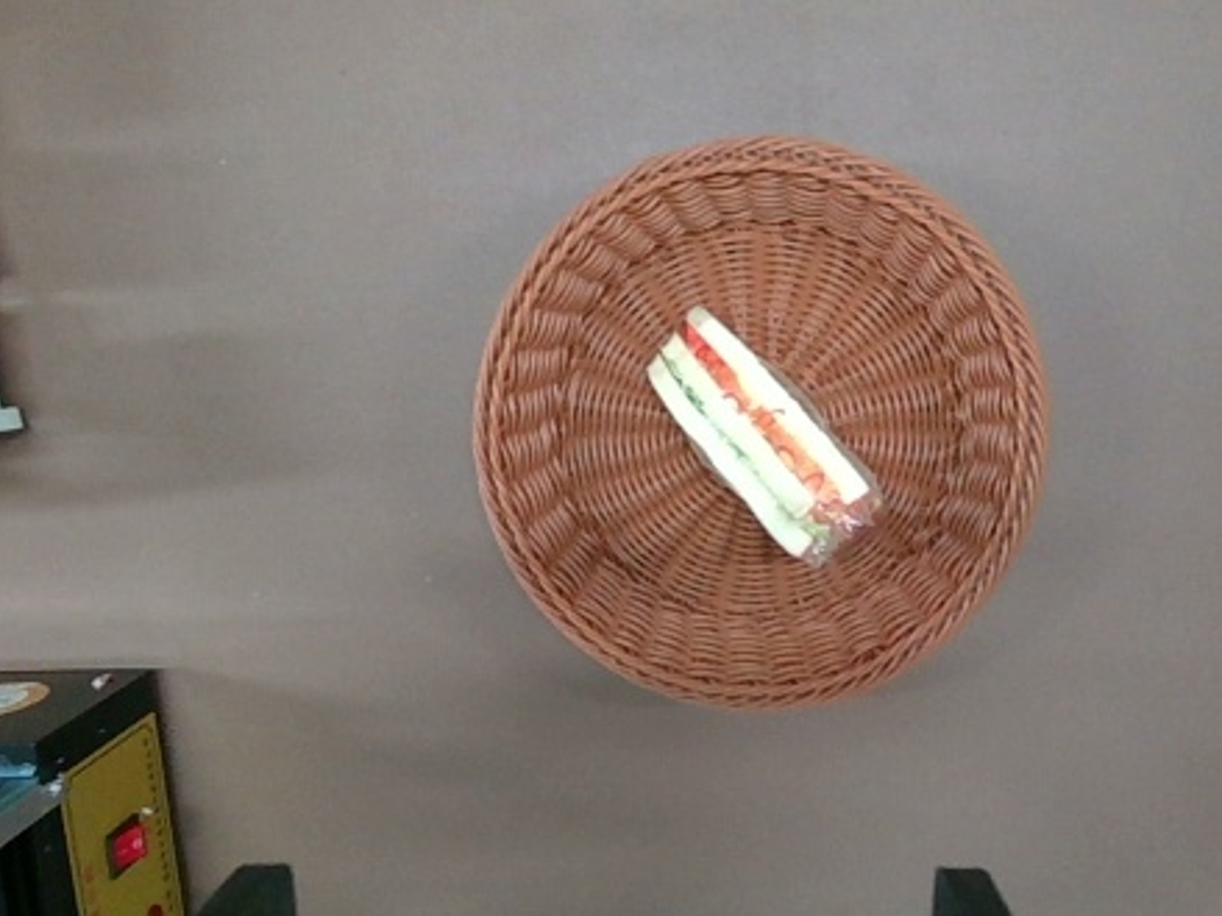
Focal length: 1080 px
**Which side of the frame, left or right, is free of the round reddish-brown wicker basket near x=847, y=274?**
left

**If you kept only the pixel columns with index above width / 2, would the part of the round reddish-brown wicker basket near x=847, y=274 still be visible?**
yes

